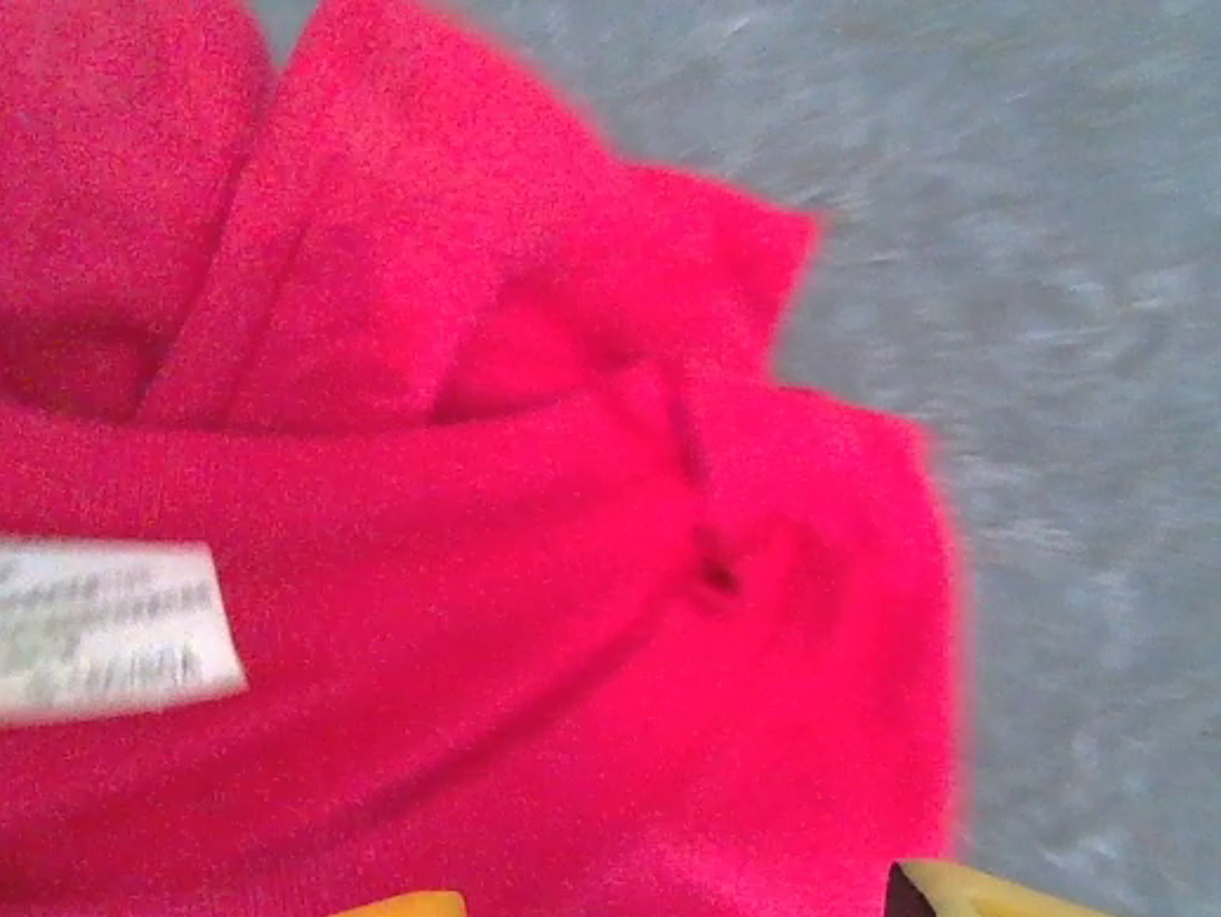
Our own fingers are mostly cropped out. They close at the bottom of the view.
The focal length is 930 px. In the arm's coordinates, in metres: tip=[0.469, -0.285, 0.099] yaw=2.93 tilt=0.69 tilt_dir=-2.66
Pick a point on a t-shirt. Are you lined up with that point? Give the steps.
T-shirt: at (512, 614)
Going straight down, the gripper lands at: (474, 783)
Error right in the image ≈ 0.007 m
Error up in the image ≈ 0.026 m
Image right, in the arm's axes = (cos(yaw), sin(yaw)) = (cos(2.93), sin(2.93)) = (-0.978, 0.210)
Image up, in the arm's axes = (-sin(yaw), cos(yaw)) = (-0.210, -0.978)
Move = error right × image right + error up × image up = 0.007 × (-0.978, 0.210) + 0.026 × (-0.210, -0.978) = (-0.012, -0.024) m
Target = tip + move = (0.469, -0.285) + (-0.012, -0.024) = (0.457, -0.309) m
Distance to move = √((-0.012)² + (-0.024)²) = 0.027 m
Lined up (within 0.02 m)? 0.027 ≥ 0.02, so no
